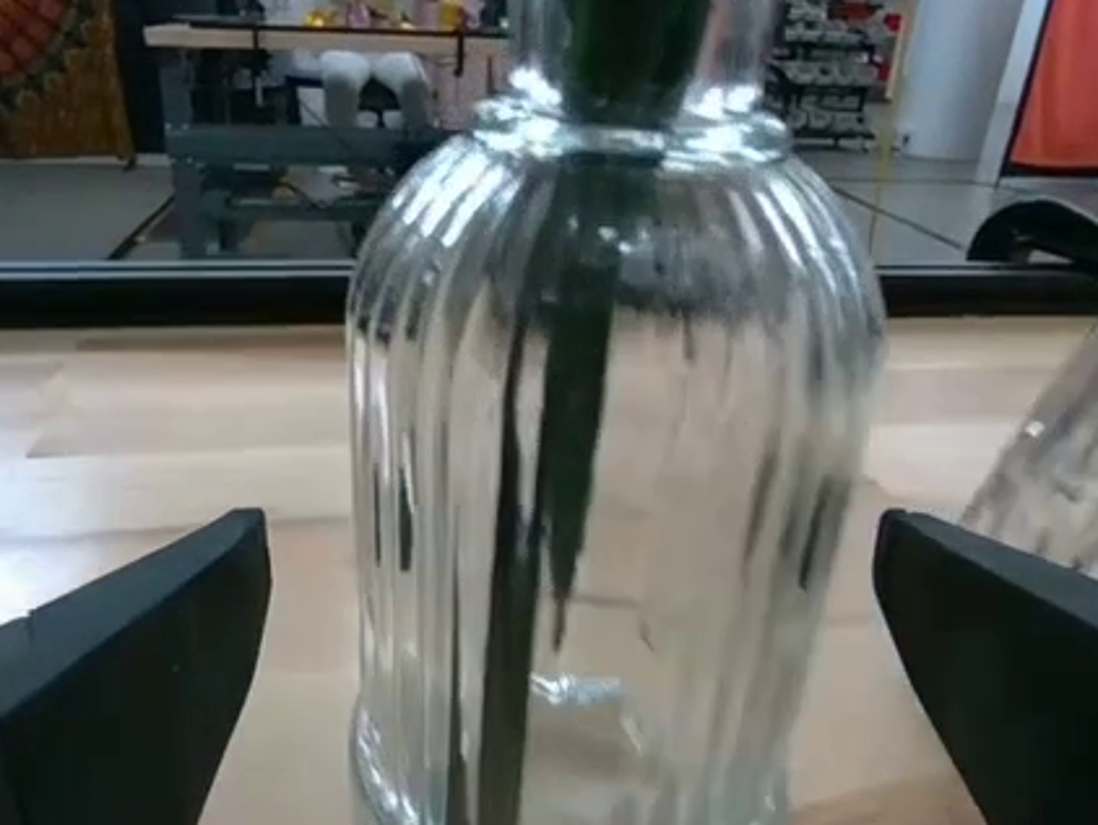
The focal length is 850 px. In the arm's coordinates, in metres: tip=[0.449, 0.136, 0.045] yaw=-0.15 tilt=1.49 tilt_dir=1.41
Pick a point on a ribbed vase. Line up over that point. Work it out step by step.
Ribbed vase: at (612, 417)
Going straight down, the gripper lands at: (579, 545)
Offset right in the image: about -0.003 m
Offset up in the image: about -0.019 m, ignoring height (the point only appears above the landing spot because of the viewpoint)
Image right, in the arm's axes = (cos(yaw), sin(yaw)) = (cos(-0.15), sin(-0.15)) = (0.989, -0.149)
Image up, in the arm's axes = (-sin(yaw), cos(yaw)) = (0.149, 0.989)
Move = offset right * image right + offset up * image up = -0.003 * (0.989, -0.149) + (-0.019) * (0.149, 0.989) = (-0.006, -0.018) m
Target = tip + move = (0.449, 0.136) + (-0.006, -0.018) = (0.443, 0.118) m
Length of the move = sqrt((-0.006)^2 + (-0.018)^2) = 0.019 m
Already lined up (within 0.02 m)? 0.019 < 0.02, so yes
